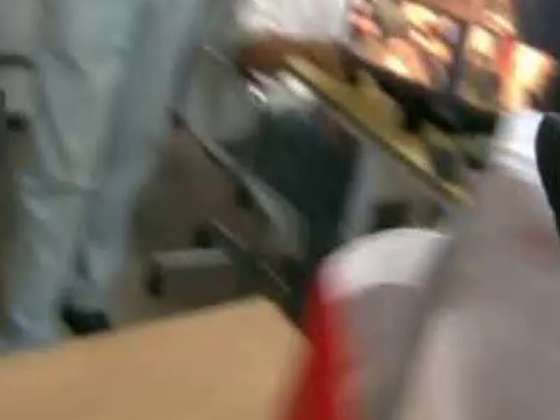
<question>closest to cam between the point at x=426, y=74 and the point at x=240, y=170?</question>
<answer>the point at x=426, y=74</answer>
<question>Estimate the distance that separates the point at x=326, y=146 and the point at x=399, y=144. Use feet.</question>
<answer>1.1 ft</answer>
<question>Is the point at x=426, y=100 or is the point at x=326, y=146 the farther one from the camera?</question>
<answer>the point at x=326, y=146</answer>
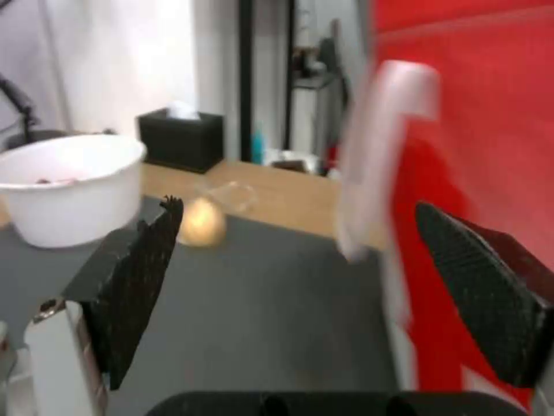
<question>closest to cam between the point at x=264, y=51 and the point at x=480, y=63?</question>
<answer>the point at x=480, y=63</answer>
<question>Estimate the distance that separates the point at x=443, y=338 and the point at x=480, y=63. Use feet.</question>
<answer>0.4 ft</answer>
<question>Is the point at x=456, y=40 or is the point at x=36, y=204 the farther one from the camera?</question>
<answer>the point at x=36, y=204</answer>
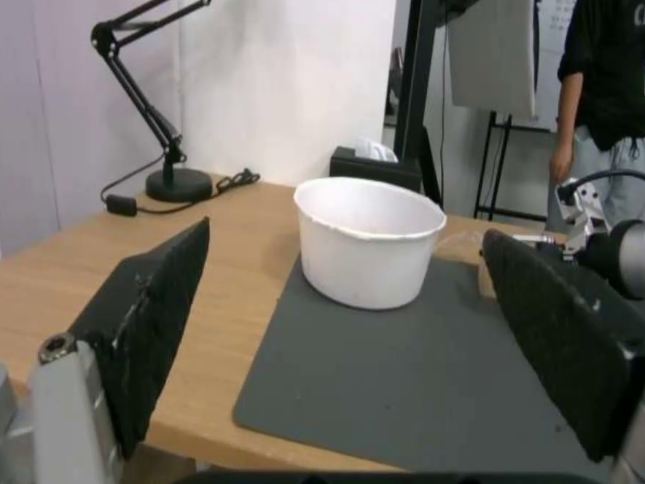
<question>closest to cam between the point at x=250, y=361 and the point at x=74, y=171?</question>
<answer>the point at x=250, y=361</answer>
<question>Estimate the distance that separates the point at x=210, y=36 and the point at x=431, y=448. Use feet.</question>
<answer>2.8 ft</answer>
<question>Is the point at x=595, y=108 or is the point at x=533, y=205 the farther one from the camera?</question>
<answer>the point at x=533, y=205</answer>
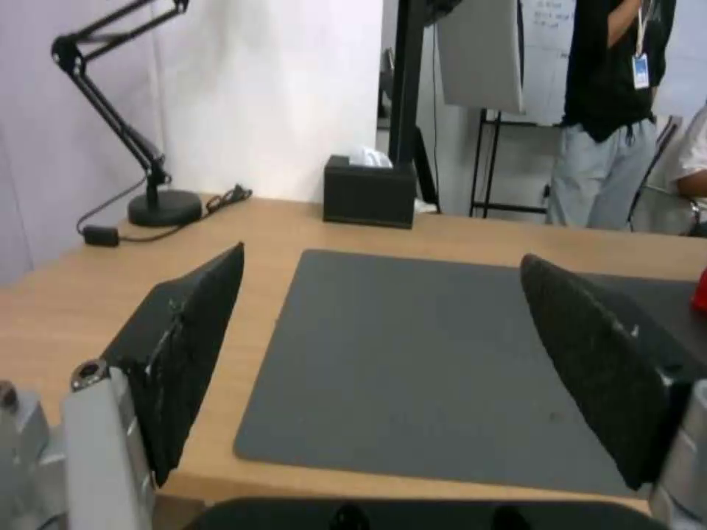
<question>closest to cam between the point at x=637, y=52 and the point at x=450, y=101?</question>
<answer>the point at x=637, y=52</answer>
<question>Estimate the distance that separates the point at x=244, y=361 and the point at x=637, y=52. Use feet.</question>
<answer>6.4 ft</answer>
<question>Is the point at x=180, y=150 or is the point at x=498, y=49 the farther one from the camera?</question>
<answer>the point at x=498, y=49</answer>
